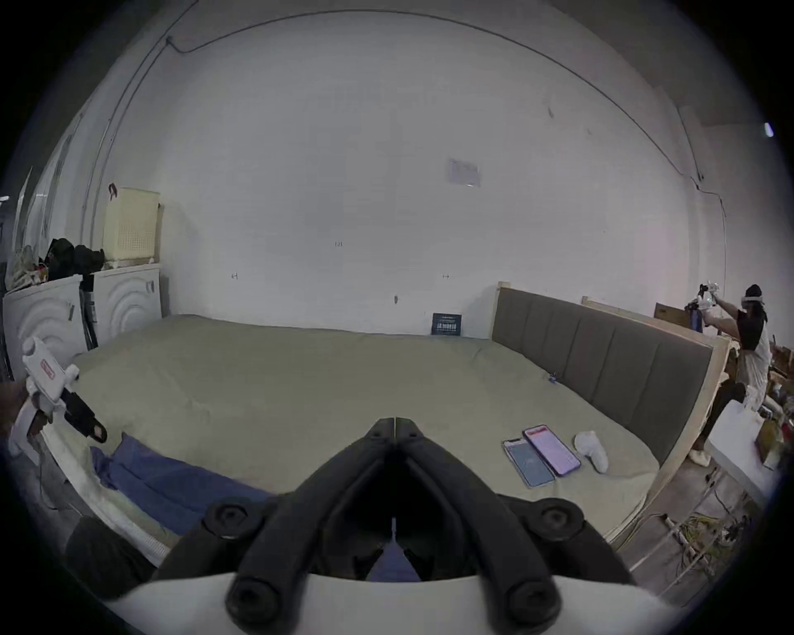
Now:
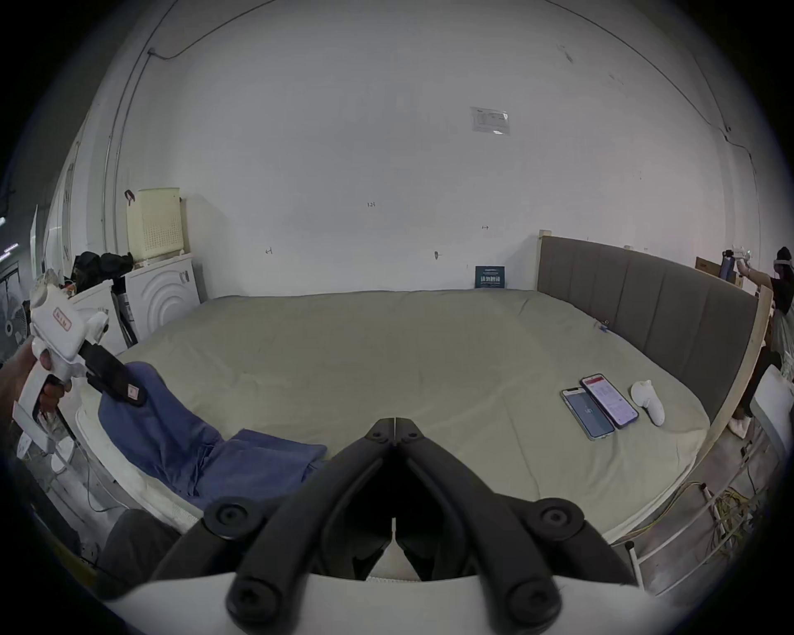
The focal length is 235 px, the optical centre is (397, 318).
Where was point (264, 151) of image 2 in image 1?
[245, 174]
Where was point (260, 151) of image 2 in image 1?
[242, 173]
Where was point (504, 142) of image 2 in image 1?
[474, 195]
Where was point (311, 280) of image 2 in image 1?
[272, 311]
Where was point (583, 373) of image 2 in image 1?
[526, 424]
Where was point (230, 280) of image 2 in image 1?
[194, 298]
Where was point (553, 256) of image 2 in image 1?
[509, 307]
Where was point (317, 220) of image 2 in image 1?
[285, 252]
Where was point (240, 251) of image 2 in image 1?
[207, 271]
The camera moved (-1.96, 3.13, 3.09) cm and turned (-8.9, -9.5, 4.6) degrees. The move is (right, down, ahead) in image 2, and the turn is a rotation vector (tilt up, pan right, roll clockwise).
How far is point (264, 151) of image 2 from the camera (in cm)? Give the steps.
Same point in image 1: (245, 174)
Lens distortion: too large to triangulate
Depth ≈ 100.0 cm
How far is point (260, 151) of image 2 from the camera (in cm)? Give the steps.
Same point in image 1: (242, 173)
Lens distortion: too large to triangulate
Depth ≈ 99.7 cm
